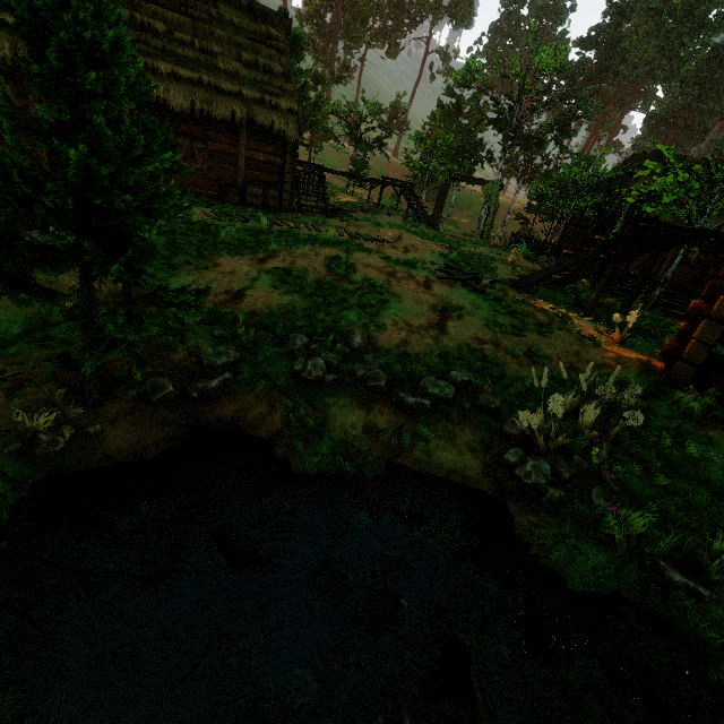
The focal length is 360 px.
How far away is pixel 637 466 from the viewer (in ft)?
15.3

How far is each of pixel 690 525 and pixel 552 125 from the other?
3332cm

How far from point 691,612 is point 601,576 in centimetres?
85

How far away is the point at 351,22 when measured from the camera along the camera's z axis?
4581 cm

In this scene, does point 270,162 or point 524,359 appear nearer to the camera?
point 524,359

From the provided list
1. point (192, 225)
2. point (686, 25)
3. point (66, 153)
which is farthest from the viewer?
point (686, 25)

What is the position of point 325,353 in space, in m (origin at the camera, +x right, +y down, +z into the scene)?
(-0.58, -0.13, 5.73)

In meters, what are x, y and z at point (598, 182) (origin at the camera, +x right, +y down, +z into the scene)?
(13.90, -10.52, 21.23)

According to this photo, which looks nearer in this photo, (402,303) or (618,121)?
(402,303)

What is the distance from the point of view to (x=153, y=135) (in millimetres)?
4492

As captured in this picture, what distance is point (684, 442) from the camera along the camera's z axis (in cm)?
504

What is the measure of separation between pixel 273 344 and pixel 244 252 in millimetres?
4201

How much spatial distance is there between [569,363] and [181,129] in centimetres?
1557

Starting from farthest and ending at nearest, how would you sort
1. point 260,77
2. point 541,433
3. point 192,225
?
1. point 260,77
2. point 192,225
3. point 541,433

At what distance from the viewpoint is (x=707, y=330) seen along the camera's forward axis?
18.6 ft

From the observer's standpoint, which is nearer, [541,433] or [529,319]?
[541,433]

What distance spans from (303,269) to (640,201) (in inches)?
502

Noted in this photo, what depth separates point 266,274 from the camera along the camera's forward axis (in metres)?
8.32

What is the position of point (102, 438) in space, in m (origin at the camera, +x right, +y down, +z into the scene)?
(-2.82, 0.83, 3.93)

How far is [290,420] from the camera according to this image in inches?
187

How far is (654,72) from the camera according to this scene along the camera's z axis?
4712 centimetres

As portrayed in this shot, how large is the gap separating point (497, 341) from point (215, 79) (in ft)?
47.6

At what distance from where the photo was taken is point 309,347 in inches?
227
